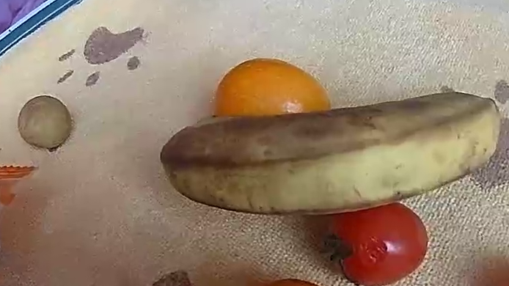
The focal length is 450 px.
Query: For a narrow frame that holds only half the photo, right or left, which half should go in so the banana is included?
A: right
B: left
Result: A: right
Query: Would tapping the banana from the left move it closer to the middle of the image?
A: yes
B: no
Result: B: no
